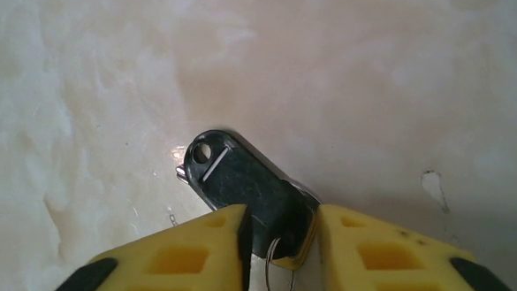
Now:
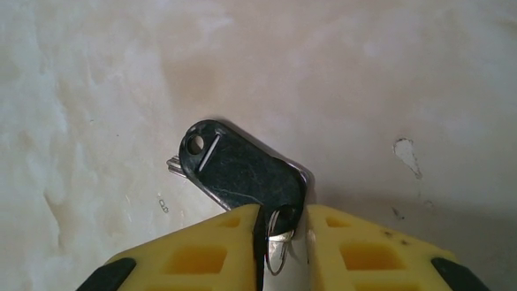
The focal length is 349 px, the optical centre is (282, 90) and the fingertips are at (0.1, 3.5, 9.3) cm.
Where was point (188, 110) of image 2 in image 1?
[204, 122]
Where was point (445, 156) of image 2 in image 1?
[474, 193]
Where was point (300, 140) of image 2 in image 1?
[324, 164]
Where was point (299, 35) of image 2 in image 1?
[325, 55]
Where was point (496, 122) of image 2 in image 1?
out of view
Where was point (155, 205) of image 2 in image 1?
[165, 220]
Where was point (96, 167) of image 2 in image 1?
[102, 175]
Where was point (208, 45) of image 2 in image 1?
[227, 57]
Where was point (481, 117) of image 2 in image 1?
[513, 155]
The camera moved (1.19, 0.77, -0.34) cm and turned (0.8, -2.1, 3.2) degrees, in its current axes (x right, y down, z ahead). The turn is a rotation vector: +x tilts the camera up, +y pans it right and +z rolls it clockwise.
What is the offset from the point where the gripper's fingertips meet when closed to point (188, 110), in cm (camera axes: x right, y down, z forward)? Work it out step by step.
In image 1: (204, 122)
Lens distortion: small
Corrected for the turn = (204, 122) rotated by (-0.8, 2.1, -3.2) degrees = (219, 131)
Disparity in x = 219 - 188 = 31 px
Pixels from centre = 219 - 282 = -63 px
Depth = (focal length × move right - pixels from centre × move ahead) / disparity = (349 × 1.19 - (-63) × (-0.34)) / 31 = (415.31 - 21.42) / 31 = 393.89 / 31 = 12.7 cm
Right of the camera = (x - centre x) × depth / focal length = (188 - 282) × 12.7 / 349 = -3.4 cm
Down from the camera = (y - centre y) × depth / focal length = (110 - 90) × 12.7 / 349 = 0.7 cm
Offset = (right, down, depth) - fingertips = (-3.4, 0.7, 12.7) - (0.1, 3.5, 9.3) = (-3.5, -2.8, 3.4) cm
Between the fingers? no
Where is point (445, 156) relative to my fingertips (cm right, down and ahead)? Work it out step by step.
In image 1: (474, 193)
Lens distortion: small
Corrected for the turn = (474, 193) rotated by (-0.8, 2.1, -3.2) degrees = (498, 189)
Disparity in x = 498 - 445 = 53 px
Pixels from centre = 498 - 282 = 216 px
Depth = (focal length × move right - pixels from centre × move ahead) / disparity = (349 × 1.19 - 216 × (-0.34)) / 53 = (415.31 - (-73.44)) / 53 = 488.75 / 53 = 9.2 cm
Right of the camera = (x - centre x) × depth / focal length = (445 - 282) × 9.2 / 349 = 4.3 cm
Down from the camera = (y - centre y) × depth / focal length = (156 - 90) × 9.2 / 349 = 1.7 cm
Offset = (right, down, depth) - fingertips = (4.3, 1.7, 9.2) - (0.1, 3.5, 9.3) = (4.2, -1.8, -0.1) cm
Between the fingers? maybe
